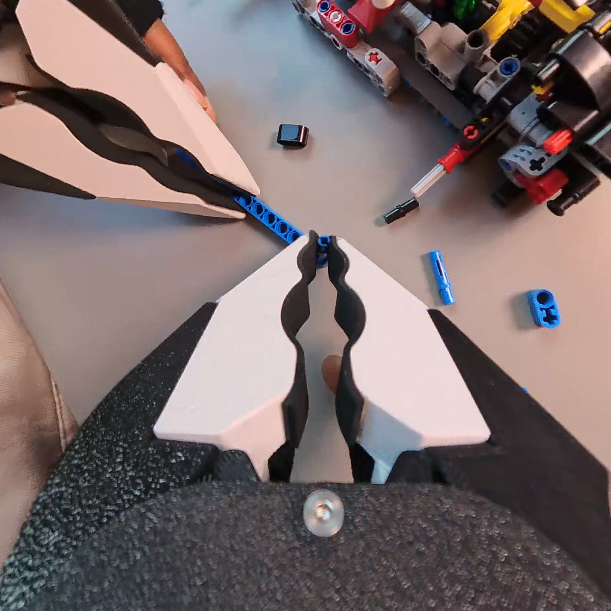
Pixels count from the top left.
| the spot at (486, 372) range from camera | 76 mm. |
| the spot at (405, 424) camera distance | 67 mm. |
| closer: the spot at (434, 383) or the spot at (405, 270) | The spot at (434, 383). |
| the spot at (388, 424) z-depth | 69 mm. |
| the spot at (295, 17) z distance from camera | 162 mm. |
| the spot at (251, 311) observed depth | 95 mm. |
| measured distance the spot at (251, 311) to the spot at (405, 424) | 49 mm. |
